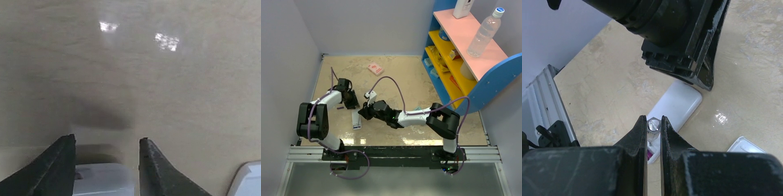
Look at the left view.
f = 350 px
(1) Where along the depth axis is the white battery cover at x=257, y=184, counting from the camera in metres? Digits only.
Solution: 0.213
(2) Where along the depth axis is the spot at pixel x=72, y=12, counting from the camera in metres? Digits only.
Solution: 0.123
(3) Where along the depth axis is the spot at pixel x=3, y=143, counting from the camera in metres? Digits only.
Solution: 0.145
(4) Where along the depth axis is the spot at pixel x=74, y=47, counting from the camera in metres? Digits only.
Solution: 0.131
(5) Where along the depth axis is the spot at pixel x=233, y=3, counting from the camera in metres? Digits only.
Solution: 0.141
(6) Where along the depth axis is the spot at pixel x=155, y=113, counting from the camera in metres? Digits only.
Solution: 0.160
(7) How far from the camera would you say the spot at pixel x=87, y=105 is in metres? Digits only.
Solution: 0.147
